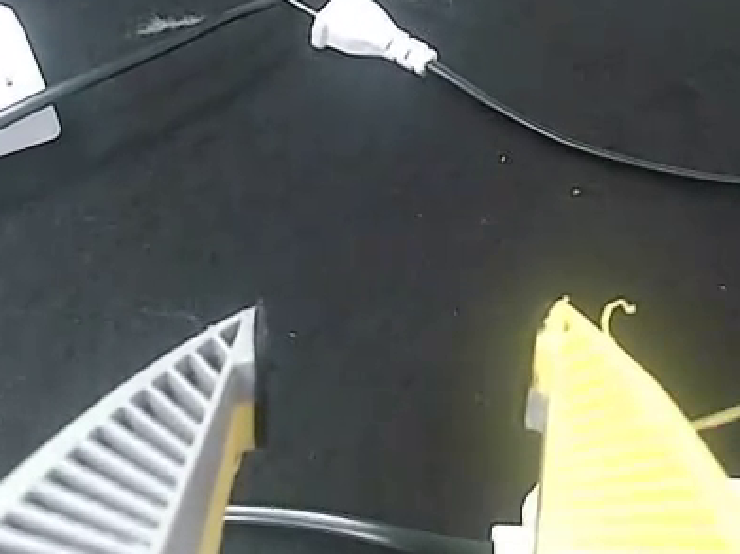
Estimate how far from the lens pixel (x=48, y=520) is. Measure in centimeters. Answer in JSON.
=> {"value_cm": 8.4}
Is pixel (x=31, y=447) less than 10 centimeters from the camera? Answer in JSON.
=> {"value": false}
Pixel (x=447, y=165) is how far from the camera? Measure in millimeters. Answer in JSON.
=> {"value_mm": 255}
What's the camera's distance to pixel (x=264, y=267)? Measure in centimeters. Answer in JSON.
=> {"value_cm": 23.4}
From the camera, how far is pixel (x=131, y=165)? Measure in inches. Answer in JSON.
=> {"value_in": 9.9}
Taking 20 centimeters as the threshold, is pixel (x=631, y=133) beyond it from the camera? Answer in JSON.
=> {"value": true}
